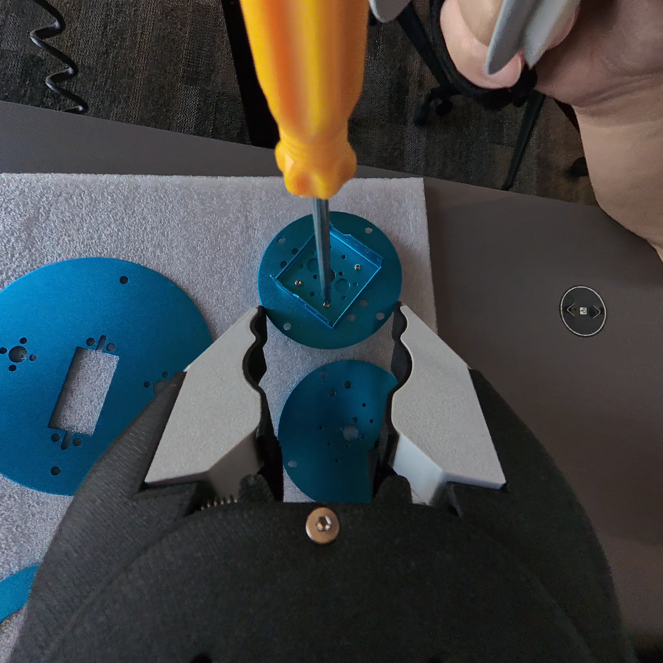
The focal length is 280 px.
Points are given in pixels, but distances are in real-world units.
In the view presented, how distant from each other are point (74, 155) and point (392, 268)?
0.189m

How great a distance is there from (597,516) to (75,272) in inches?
13.28

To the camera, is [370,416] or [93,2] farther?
[93,2]

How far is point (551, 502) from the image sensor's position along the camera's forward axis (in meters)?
0.057

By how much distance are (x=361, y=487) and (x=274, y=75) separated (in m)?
0.168

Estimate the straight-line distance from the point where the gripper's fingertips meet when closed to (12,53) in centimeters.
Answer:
142.5

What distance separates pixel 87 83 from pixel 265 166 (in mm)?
1181

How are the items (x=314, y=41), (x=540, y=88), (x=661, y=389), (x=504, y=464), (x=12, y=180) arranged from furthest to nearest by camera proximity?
(x=661, y=389)
(x=12, y=180)
(x=540, y=88)
(x=504, y=464)
(x=314, y=41)

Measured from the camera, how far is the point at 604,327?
0.188 meters

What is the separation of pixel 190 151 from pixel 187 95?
103.8 cm

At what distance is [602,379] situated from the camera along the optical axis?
184 mm

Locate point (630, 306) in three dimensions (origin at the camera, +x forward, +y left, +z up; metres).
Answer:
(0.192, -0.206, 0.017)

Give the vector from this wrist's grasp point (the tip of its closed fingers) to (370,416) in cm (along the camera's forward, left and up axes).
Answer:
(0.4, -2.2, -6.3)

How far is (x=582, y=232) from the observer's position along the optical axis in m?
0.193

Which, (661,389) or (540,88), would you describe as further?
(661,389)

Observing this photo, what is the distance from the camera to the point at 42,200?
0.149 m

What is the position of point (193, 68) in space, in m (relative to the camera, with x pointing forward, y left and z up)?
(0.897, 0.444, 0.849)

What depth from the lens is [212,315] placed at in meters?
0.155

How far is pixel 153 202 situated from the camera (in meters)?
0.157

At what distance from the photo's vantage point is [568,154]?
104.7 centimetres

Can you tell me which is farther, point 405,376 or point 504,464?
point 405,376

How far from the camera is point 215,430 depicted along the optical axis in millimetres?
72

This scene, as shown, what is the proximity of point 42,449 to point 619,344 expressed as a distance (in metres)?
0.345

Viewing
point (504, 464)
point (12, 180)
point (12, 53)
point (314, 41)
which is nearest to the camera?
point (314, 41)

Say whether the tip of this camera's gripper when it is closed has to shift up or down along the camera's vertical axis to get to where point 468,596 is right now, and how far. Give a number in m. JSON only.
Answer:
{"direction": "down", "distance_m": 0.054}

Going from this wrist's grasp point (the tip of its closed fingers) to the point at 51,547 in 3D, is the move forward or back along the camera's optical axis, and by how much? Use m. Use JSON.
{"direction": "back", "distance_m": 0.102}

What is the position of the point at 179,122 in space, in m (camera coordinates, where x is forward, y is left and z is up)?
(0.874, 0.479, 0.656)
